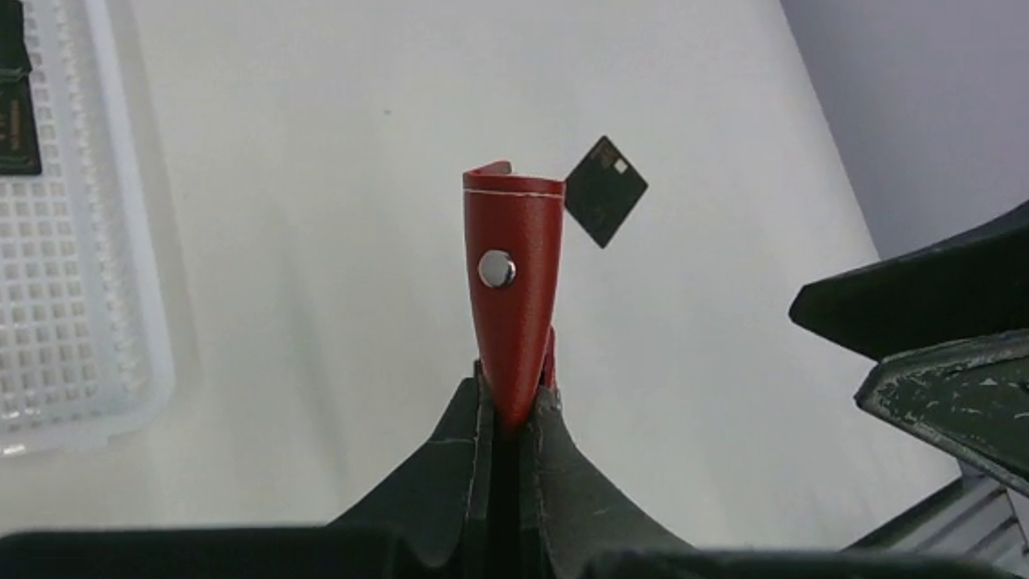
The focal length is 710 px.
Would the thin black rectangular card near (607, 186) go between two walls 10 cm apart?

Yes

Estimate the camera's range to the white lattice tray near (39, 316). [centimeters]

30.3 cm.

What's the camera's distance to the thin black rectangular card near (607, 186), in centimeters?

The camera is 52.5 cm from the thin black rectangular card near (607, 186).

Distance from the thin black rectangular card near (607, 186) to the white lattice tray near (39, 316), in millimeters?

Estimated: 368 mm.

